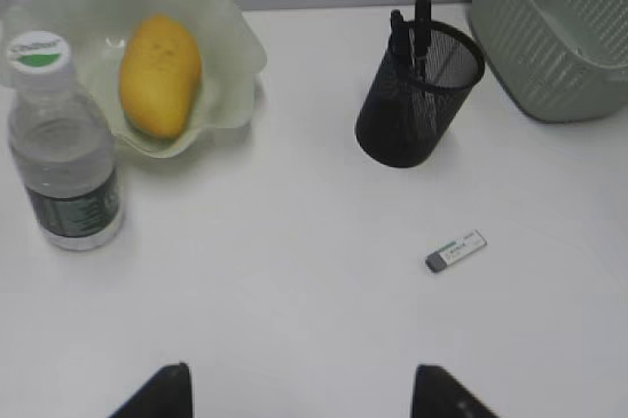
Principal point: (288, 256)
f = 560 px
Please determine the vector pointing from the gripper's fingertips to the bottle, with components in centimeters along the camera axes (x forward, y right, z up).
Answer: 19.6, -12.9, 9.7
